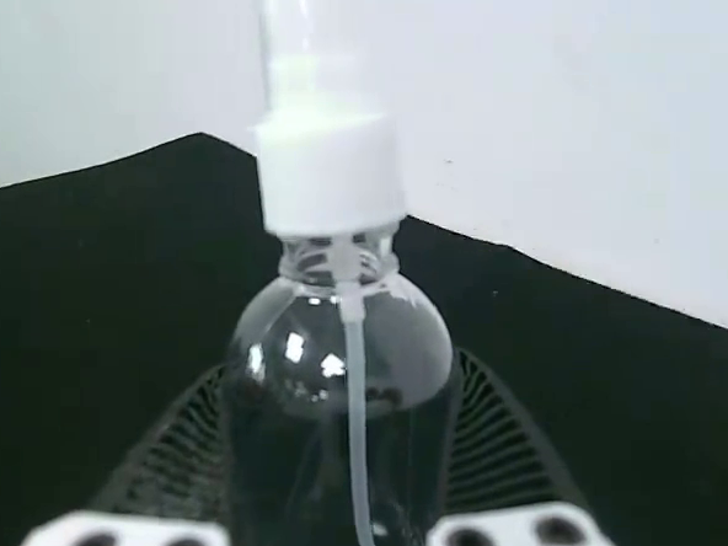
Does the point at (652, 471) fall at a range of less than 50 centimeters from the camera? Reply YES or NO.
YES
Checking: how far is the point at (54, 71) from my camera right now?
around 58.3 centimeters
Length of the straight line joining the point at (562, 293) and the point at (391, 1)?
around 20.0 centimeters
How far does the camera sit from the point at (16, 111)?
around 67.6 centimeters
